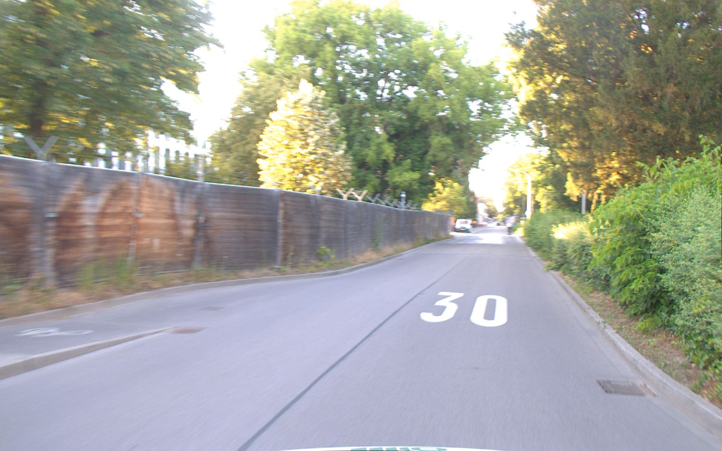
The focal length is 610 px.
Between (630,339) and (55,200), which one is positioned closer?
(630,339)

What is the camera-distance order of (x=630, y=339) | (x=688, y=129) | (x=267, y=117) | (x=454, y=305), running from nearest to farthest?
(x=630, y=339), (x=454, y=305), (x=688, y=129), (x=267, y=117)

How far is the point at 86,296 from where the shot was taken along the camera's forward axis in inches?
421

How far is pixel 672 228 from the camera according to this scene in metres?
8.16

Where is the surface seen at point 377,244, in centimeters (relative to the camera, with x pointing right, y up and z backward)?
(45, -91, -2531)

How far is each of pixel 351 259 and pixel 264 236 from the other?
18.1 feet

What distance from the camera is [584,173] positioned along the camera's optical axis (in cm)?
1837

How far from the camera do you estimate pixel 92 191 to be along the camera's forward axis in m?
11.2

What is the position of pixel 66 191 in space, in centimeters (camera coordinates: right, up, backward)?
(-518, 50, -1048)

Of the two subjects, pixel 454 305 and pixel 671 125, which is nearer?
pixel 454 305

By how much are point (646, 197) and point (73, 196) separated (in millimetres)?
9600

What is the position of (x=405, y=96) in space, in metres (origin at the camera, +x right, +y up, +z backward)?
(2.64, 8.18, -41.43)

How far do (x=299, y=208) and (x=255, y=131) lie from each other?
39.1 ft

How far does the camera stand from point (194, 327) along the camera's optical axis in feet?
30.1

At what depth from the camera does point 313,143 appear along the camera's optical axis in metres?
24.0

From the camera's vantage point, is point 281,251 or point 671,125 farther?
point 281,251

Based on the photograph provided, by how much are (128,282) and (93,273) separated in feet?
3.52

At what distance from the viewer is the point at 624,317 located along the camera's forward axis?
9.90 m

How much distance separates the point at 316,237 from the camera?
18649 millimetres

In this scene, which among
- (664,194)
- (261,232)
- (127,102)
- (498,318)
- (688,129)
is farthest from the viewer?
(261,232)

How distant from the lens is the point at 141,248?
12745mm

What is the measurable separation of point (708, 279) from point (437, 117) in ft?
116

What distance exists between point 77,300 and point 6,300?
1.20 m
